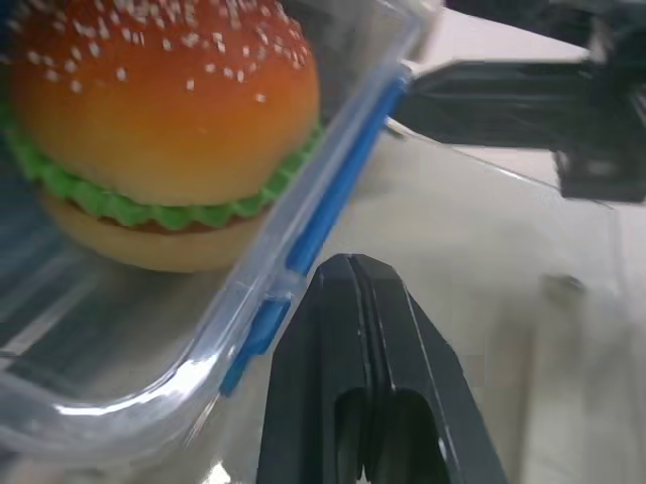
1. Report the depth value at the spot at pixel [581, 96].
roughly 0.127 meters
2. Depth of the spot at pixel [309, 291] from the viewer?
roughly 0.077 meters
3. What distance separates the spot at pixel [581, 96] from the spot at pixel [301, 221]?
roughly 0.100 meters
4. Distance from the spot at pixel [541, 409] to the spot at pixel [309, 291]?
roughly 0.128 meters
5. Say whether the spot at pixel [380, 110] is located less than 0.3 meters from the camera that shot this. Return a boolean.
true
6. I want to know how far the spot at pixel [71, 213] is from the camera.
roughly 0.134 meters
